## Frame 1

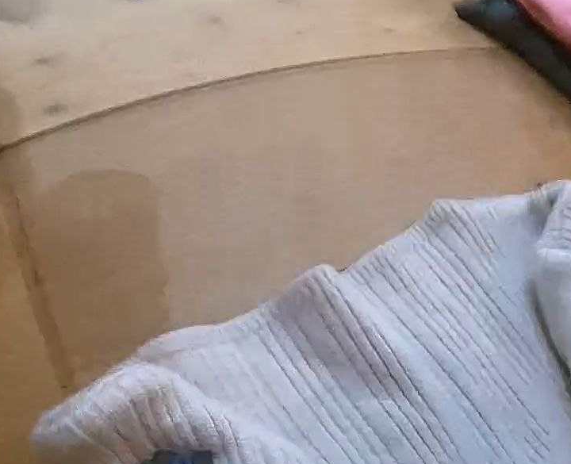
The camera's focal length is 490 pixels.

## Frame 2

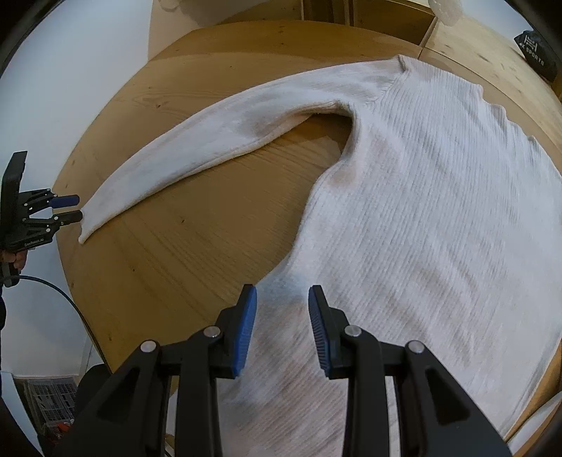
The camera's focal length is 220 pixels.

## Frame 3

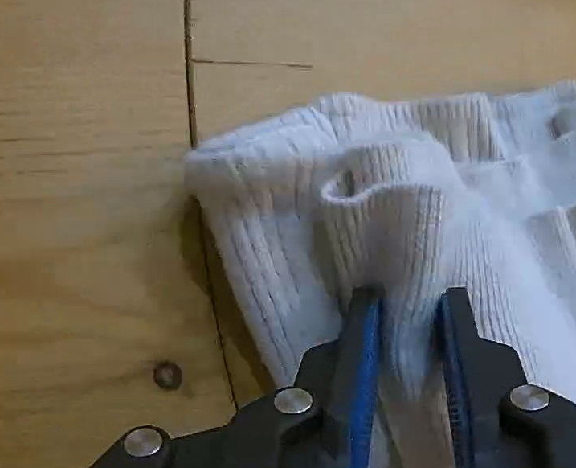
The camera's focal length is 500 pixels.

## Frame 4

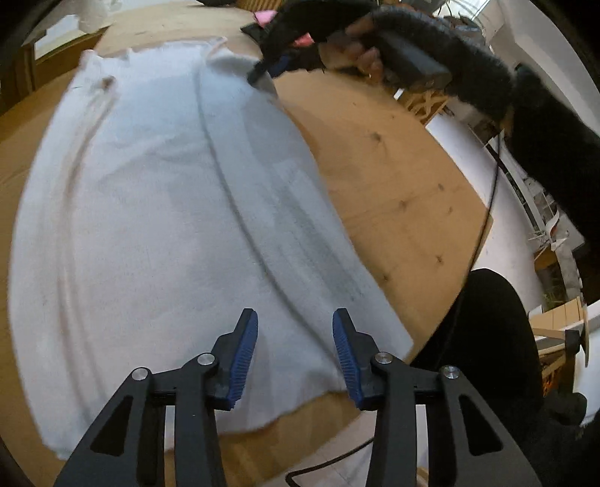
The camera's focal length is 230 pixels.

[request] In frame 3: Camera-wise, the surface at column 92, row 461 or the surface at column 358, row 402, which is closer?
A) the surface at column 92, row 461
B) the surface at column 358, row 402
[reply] B)
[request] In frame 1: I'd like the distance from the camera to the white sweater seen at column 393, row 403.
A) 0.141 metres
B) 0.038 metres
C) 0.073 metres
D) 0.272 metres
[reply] A)
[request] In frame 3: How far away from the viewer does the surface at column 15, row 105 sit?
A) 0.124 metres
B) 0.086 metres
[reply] A)
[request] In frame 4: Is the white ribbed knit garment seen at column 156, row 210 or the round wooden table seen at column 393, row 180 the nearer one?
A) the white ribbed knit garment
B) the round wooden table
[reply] A)
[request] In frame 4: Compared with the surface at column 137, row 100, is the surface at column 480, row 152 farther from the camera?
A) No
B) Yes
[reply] B)
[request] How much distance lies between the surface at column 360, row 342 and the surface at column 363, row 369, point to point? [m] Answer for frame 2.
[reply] 0.015 metres.
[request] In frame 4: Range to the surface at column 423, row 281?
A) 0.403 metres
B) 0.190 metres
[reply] B)
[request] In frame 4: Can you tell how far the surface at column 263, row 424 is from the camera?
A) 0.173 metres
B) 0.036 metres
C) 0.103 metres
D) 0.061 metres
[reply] C)
